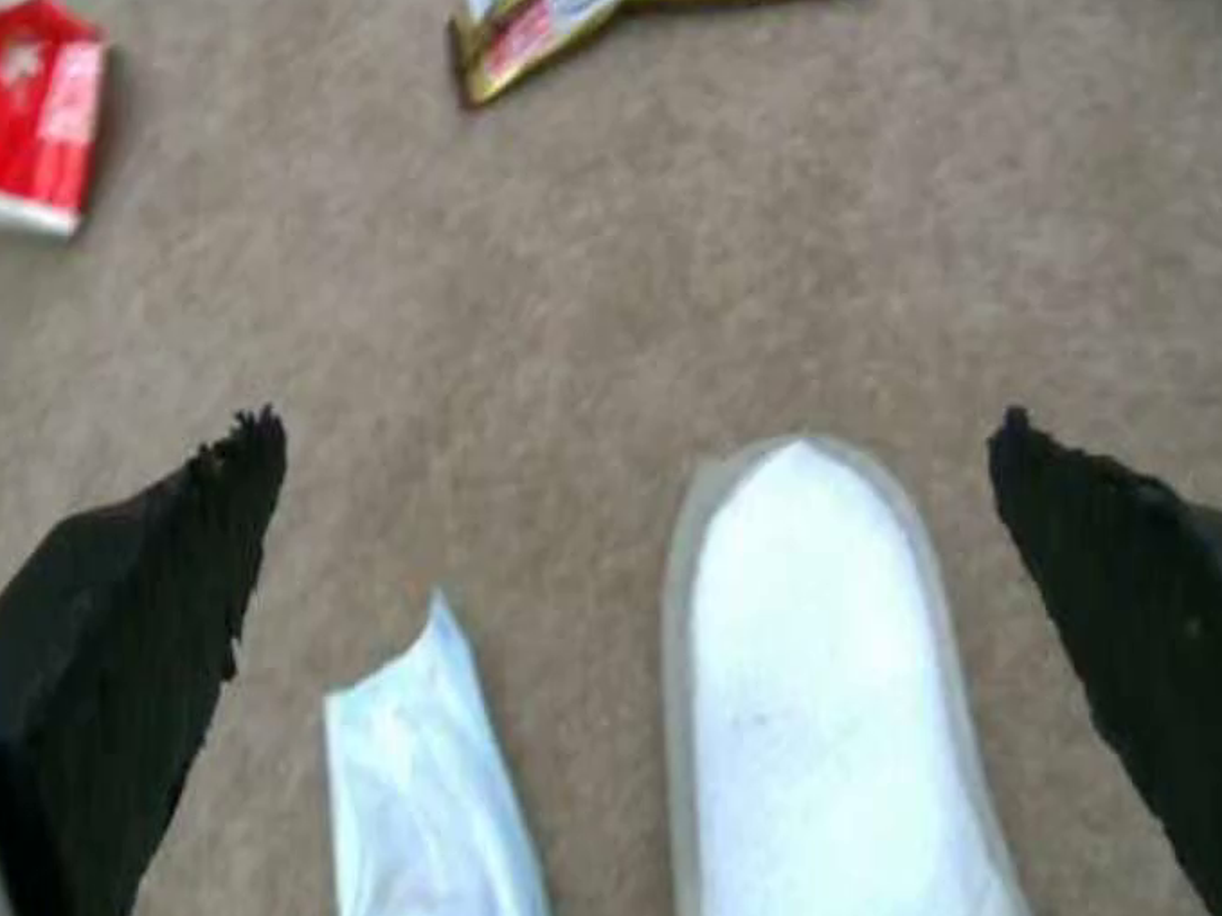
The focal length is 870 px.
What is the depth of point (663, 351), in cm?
31.3
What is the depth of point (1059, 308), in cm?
29.6
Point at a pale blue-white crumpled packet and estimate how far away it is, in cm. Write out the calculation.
Pixel: (436, 848)
Opposite edges: (331, 809), (521, 807)
Apparent size = √((521 − 331)² + (809 − 807)²) = 190 px
Real size ≈ 5.6 cm
Depth = focal length × real size ÷ apparent size = 870 × 5.6 ÷ 190 = 25.6 cm
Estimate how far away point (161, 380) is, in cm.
34.4
